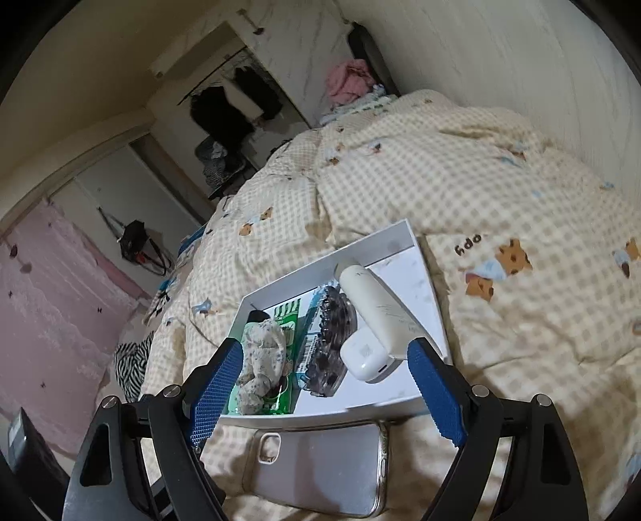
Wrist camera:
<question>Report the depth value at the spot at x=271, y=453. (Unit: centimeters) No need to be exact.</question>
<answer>Approximately 19 cm.</answer>
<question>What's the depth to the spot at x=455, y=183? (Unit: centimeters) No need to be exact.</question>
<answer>Approximately 23 cm.</answer>
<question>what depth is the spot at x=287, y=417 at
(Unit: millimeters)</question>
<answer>Approximately 164 mm.</answer>
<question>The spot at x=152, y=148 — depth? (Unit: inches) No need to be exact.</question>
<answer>Approximately 79 in.</answer>
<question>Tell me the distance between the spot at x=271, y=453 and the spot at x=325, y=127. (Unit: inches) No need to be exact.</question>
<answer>Approximately 37 in.</answer>
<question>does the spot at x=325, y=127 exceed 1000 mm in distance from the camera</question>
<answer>No.</answer>
